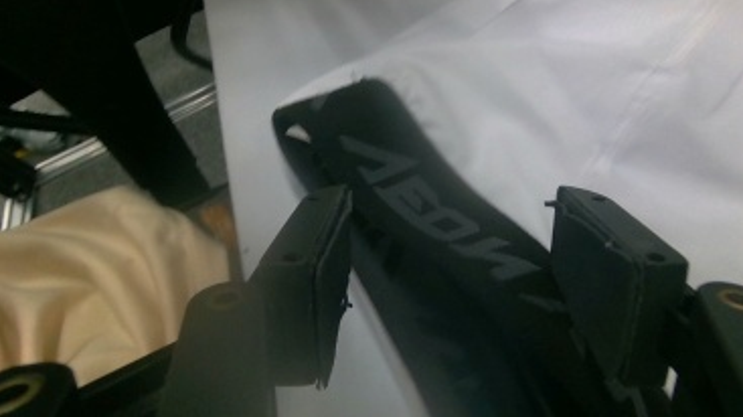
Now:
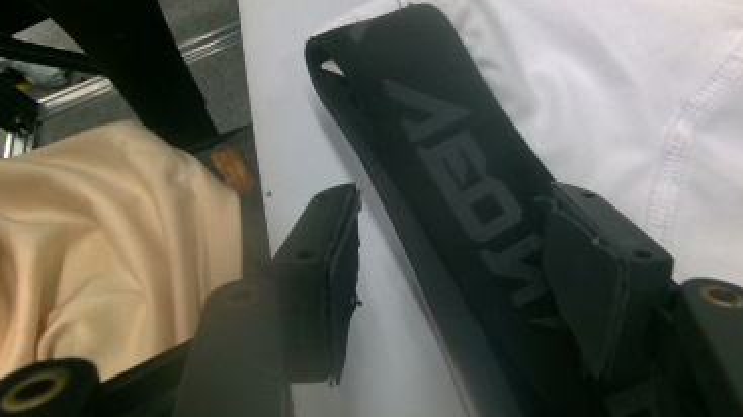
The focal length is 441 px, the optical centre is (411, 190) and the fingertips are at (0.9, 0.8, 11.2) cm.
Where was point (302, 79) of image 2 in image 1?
[271, 146]
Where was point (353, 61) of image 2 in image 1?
[314, 125]
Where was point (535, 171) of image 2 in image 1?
[481, 202]
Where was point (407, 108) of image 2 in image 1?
[363, 159]
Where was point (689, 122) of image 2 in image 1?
[606, 157]
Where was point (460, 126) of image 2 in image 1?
[411, 171]
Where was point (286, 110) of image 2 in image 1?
[258, 174]
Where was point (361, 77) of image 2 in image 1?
[321, 139]
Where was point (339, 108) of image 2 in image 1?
[303, 168]
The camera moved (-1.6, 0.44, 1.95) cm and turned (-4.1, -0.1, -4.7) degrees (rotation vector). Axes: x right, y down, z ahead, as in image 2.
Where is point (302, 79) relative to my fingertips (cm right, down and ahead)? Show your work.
Same point in image 1: (271, 146)
Lens distortion: small
With the camera's turn undone = (271, 146) rotated by (4.1, 0.1, 4.7) degrees = (276, 102)
Shift in x = 276 − 302 = -26 px
Pixels from centre = 276 − 411 = -135 px
Depth = (focal length × move right − pixels from centre × move ahead) / shift = (441 × (-1.6) − (-135) × 1.95) / (-26) = (-705.6 − (-263.25)) / (-26) = -442.35 / (-26) = 17.0 cm
Right of the camera = (x − centre x) × depth / focal length = (302 − 411) × 17.0 / 441 = -4.2 cm
Down from the camera = (y − centre y) × depth / focal length = (79 − 190) × 17.0 / 441 = -4.3 cm
Offset = (right, down, depth) − fingertips = (-4.2, -4.3, 17.0) − (0.9, 0.8, 11.2) = (-5.1, -5.1, 5.8) cm
Between the fingers? no
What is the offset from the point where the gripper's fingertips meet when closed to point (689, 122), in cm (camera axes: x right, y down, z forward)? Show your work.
Same point in image 1: (606, 157)
Lens distortion: small
With the camera's turn undone = (606, 157) rotated by (4.1, 0.1, 4.7) degrees = (612, 141)
Shift in x = 612 − 689 = -77 px
Pixels from centre = 612 − 411 = 201 px
Depth = (focal length × move right − pixels from centre × move ahead) / shift = (441 × (-1.6) − 201 × 1.95) / (-77) = (-705.6 − 391.95) / (-77) = -1097.55 / (-77) = 14.3 cm
Right of the camera = (x − centre x) × depth / focal length = (689 − 411) × 14.3 / 441 = 9.0 cm
Down from the camera = (y − centre y) × depth / focal length = (122 − 190) × 14.3 / 441 = -2.2 cm
Offset = (right, down, depth) − fingertips = (9.0, -2.2, 14.3) − (0.9, 0.8, 11.2) = (8.1, -3.0, 3.1) cm
Between the fingers? no
